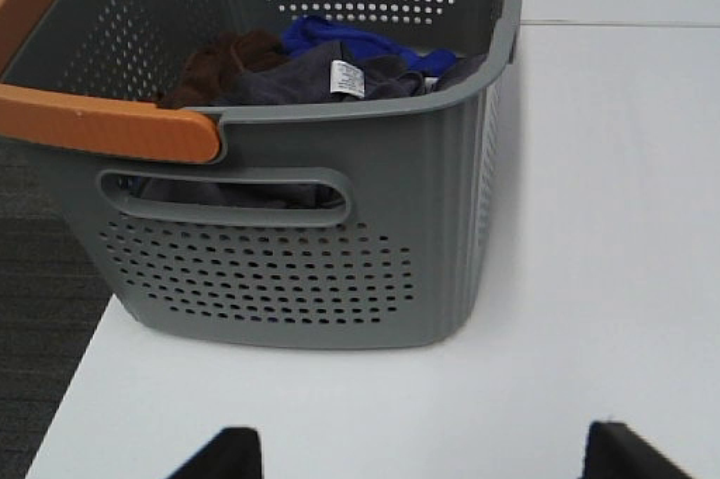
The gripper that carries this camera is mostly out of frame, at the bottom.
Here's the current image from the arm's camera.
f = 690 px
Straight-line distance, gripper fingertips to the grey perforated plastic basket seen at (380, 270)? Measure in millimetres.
Distance is 253 mm.
